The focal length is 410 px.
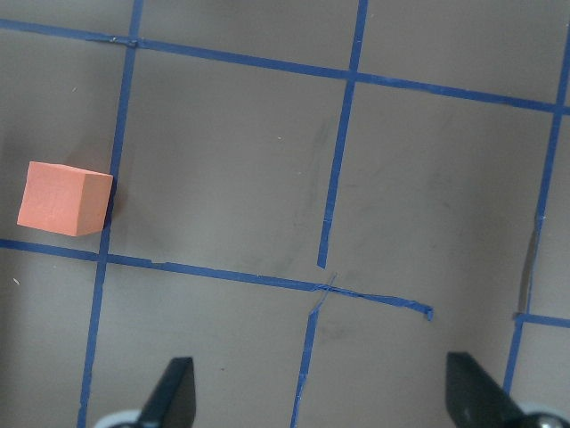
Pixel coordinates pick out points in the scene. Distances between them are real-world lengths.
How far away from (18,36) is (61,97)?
0.080 m

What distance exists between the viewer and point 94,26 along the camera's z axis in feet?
1.475

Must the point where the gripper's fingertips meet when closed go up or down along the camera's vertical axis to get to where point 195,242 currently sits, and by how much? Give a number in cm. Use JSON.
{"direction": "up", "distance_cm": 2.6}

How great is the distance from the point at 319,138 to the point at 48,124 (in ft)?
0.983

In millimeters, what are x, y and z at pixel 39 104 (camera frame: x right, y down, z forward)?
(-272, -120, 454)

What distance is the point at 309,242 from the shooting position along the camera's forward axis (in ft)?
1.540

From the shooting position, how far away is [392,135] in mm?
463

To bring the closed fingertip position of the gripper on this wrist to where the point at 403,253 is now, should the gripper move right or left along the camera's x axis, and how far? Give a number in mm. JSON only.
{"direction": "right", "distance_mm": 121}

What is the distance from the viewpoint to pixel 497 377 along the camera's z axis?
48.3 centimetres

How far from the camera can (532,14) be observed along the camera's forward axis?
17.98 inches

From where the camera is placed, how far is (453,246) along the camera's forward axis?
1.549 ft

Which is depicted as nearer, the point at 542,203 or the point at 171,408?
the point at 171,408

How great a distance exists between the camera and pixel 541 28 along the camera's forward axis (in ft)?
1.502

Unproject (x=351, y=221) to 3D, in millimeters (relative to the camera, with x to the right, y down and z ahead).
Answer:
(73, 9, 469)

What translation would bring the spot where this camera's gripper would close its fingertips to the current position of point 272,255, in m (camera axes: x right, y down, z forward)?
(-0.029, -0.011, 0.310)

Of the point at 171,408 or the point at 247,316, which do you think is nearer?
the point at 171,408

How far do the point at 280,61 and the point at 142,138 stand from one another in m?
0.173

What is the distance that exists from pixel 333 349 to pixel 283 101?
287mm

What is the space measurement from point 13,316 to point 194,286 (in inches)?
8.29

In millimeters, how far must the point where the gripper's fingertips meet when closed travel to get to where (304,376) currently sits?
345

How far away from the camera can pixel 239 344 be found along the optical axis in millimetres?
476

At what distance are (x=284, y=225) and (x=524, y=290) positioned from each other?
0.287 m

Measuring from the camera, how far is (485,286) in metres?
0.476

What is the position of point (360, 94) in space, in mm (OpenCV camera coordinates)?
(81, -132, 460)
